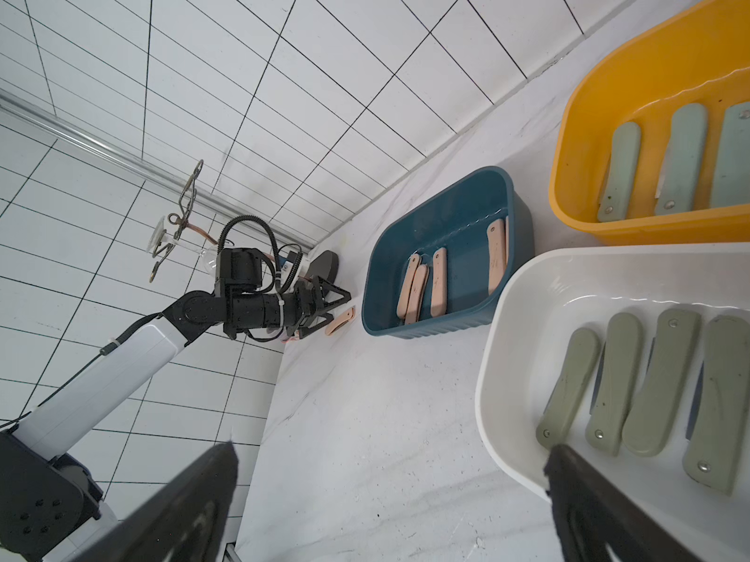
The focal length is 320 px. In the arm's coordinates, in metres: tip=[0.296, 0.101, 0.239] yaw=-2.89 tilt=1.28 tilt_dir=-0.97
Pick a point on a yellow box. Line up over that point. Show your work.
Yellow box: pixel (733, 51)
Where the gripper would land: (645, 507)
Offset right in the image ≈ 0.181 m
Offset up in the image ≈ 0.259 m
Image right, in the arm's axes = (cos(yaw), sin(yaw)) = (cos(-2.89), sin(-2.89)) = (-0.969, -0.249)
Image up, in the arm's axes = (-sin(yaw), cos(yaw)) = (0.249, -0.969)
Move = offset right × image right + offset up × image up = 0.181 × (-0.969, -0.249) + 0.259 × (0.249, -0.969) = (-0.111, -0.296) m
Goal = tip + move = (0.296, 0.101) + (-0.111, -0.296) = (0.185, -0.195) m
Distance to move = √((-0.111)² + (-0.296)²) = 0.316 m
Lined up before moving (within 0.02 m)? 0.316 ≥ 0.02, so no
